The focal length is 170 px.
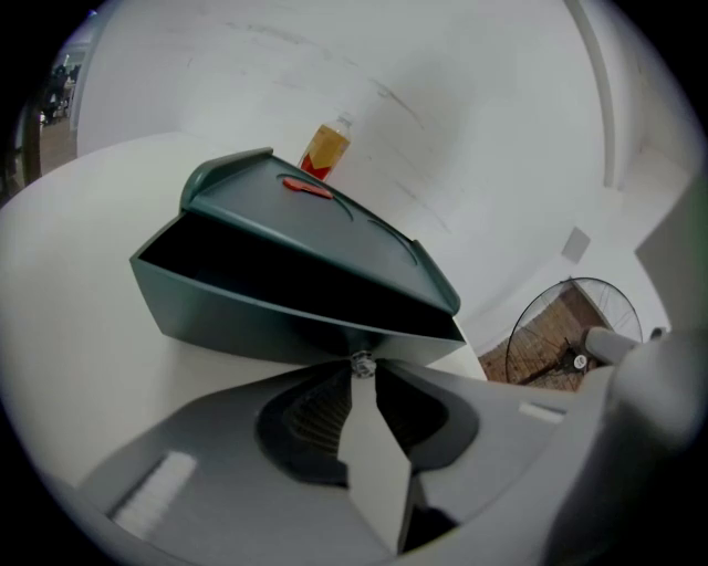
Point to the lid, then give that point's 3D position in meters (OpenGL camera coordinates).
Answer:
(331, 227), at (-0.018, 0.042, -0.121)

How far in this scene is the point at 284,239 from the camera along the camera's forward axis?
79mm

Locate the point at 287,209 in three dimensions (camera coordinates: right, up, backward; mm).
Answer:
(-44, 48, -99)

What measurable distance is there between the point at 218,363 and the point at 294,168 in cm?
19.6

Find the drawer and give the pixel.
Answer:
(256, 324)

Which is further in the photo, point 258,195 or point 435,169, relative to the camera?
point 435,169

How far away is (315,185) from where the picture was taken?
6.56 inches

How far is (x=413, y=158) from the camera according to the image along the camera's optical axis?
13.38 inches

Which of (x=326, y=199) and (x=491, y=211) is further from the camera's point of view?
(x=491, y=211)

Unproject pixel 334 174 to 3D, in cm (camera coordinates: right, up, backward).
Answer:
(-4.8, 25.5, -35.0)

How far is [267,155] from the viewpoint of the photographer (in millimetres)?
133

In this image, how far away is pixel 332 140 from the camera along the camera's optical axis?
24.2 centimetres

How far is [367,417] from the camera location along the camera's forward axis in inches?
5.03

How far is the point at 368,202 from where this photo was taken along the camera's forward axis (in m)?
0.410

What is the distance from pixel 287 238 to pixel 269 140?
1.214 feet

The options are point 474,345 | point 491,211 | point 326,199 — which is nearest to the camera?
point 326,199

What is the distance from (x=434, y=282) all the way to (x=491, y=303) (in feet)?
3.635

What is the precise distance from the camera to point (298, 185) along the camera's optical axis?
0.135 m

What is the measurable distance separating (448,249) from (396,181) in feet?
1.064
